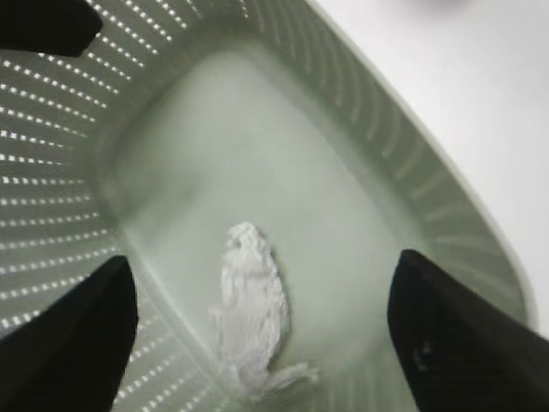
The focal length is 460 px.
Q: Need depth of the basket floor at <318, 278> from the camera. (Unit: cm) Just the number.
A: 26.3
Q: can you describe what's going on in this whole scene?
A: the camera is looking down into a grey-green basket with small holes in its side. a crumpled white piece of thin material lies on the bottom, and dark gripper parts show at the edges. there's a pale surface outside the basket at the top right.
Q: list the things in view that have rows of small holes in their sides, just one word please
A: basket
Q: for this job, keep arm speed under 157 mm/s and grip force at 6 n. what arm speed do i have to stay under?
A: you have to keep the arm speed under 157 mm/s.
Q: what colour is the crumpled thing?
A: the crumpled thing is white.
